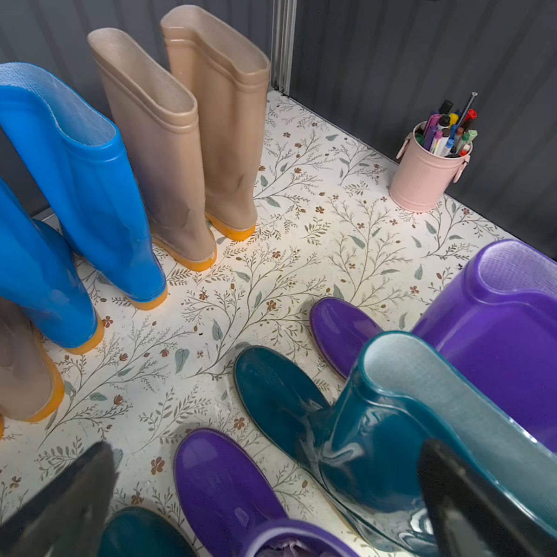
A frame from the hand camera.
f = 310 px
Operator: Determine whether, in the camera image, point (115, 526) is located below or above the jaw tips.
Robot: below
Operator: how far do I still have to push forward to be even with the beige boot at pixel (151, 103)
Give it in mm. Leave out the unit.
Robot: 249
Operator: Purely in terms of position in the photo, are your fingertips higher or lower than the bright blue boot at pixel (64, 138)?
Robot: lower
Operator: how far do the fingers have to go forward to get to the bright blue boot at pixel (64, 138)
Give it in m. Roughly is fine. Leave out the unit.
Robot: 0.20
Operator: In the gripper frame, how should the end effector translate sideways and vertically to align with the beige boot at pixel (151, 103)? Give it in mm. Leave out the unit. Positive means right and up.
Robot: -100, 92
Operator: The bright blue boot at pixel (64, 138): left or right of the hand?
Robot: left
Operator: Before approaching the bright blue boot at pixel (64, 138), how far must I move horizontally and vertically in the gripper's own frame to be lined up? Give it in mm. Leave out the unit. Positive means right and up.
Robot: -155, 69
